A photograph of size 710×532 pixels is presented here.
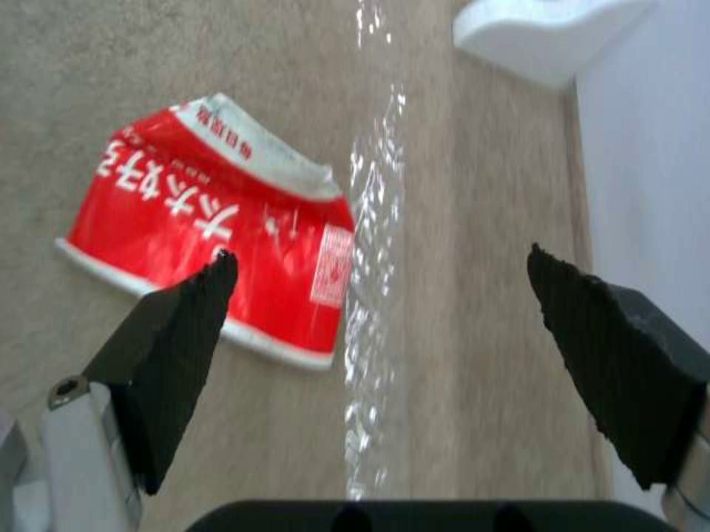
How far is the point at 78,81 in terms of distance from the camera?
22.4 centimetres

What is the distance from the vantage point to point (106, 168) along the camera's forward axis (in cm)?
19.9

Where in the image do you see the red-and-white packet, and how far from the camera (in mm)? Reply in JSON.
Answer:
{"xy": [214, 222], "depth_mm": 218}

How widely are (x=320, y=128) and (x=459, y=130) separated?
13.2 centimetres

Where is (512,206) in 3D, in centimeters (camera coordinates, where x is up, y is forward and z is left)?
(4.0, 33.9, -14.5)

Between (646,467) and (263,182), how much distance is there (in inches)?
7.38

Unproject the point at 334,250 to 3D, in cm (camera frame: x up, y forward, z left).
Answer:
(0.6, 23.4, 1.5)

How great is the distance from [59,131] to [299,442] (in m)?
0.206

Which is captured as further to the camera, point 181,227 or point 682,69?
point 682,69

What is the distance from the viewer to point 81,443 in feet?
0.206

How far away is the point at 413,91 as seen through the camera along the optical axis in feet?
1.048

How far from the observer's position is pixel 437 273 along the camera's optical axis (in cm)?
29.7

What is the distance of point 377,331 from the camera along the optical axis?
27.0 cm

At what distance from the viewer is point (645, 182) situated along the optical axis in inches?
11.66

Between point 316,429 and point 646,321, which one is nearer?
point 646,321

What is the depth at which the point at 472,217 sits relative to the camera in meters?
0.320

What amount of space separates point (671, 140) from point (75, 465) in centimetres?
37.7
